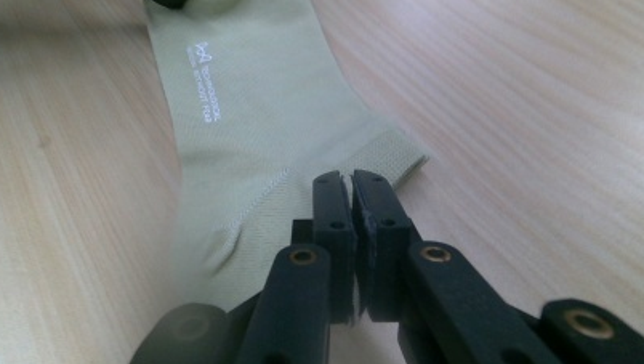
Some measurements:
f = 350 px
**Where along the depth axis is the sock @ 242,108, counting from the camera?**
0.15 m

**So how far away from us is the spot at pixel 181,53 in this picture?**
0.17 m

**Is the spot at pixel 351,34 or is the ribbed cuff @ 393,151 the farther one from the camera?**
the spot at pixel 351,34

